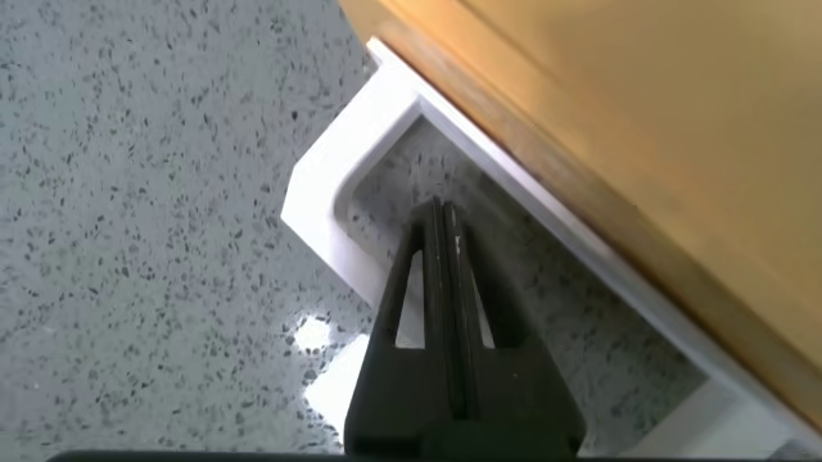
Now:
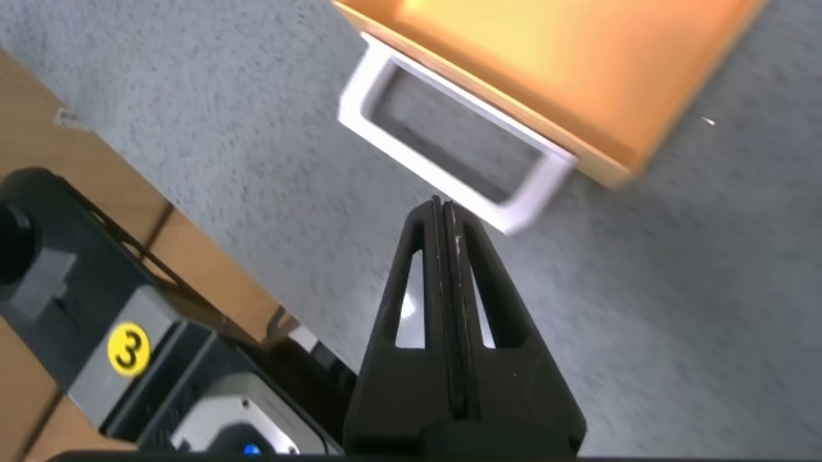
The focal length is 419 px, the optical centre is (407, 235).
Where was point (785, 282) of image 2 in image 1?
out of view
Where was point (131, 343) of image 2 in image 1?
out of view
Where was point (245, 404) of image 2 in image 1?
out of view
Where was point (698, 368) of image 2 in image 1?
out of view
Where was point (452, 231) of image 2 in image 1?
on the gripper
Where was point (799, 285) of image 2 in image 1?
out of view
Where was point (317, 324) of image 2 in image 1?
out of view
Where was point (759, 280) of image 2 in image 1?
out of view
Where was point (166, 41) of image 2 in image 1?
out of view
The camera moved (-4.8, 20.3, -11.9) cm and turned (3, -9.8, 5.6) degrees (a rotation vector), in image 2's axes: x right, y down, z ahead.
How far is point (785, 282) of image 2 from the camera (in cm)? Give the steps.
In image 1: out of view, so can't triangulate
Depth by eye ≈ 23.0 cm
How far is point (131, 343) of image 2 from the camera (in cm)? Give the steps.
In image 1: out of view, so can't triangulate
Depth by eye ≈ 38.8 cm
